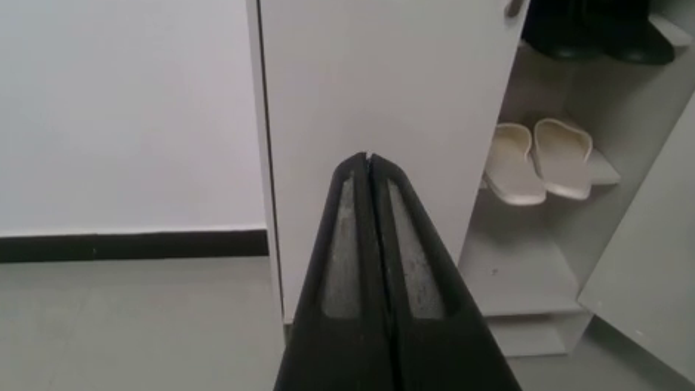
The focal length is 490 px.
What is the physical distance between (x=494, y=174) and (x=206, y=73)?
0.43 m

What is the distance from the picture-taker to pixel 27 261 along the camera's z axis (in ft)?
2.91

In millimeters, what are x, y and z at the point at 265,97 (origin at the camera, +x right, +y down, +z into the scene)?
(-75, -91, 444)

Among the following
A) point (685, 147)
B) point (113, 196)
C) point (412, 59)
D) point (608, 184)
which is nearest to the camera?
point (412, 59)

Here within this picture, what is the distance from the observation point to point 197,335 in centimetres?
81.7

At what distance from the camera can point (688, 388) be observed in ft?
2.64

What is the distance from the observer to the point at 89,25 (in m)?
0.65

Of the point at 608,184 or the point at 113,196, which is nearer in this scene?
the point at 608,184

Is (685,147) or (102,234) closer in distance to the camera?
(685,147)

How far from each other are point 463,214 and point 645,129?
0.26 metres

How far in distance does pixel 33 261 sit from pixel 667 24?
105.4cm

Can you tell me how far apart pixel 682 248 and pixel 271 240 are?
489 mm

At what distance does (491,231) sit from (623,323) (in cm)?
23.5

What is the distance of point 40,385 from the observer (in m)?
0.75

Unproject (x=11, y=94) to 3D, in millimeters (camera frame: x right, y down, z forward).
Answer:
(-497, -150, 696)

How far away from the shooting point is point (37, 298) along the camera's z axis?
0.85 meters

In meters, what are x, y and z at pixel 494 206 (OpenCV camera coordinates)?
(0.261, 0.019, 0.885)

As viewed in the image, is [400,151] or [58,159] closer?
[400,151]

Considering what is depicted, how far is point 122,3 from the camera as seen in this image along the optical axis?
0.63 m

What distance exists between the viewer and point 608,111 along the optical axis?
684mm

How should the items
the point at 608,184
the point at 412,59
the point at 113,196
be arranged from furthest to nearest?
the point at 113,196 > the point at 608,184 > the point at 412,59

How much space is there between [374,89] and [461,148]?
120 millimetres

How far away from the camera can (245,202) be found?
2.837 ft
